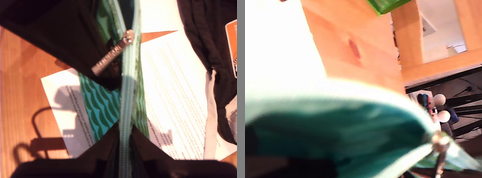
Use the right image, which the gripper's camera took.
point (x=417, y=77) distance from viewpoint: 23.3 in
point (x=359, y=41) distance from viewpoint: 15.9 in
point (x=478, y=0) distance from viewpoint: 23.1 in
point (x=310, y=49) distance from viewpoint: 11.7 in
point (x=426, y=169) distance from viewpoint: 5.9 in
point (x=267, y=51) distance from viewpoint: 9.6 in
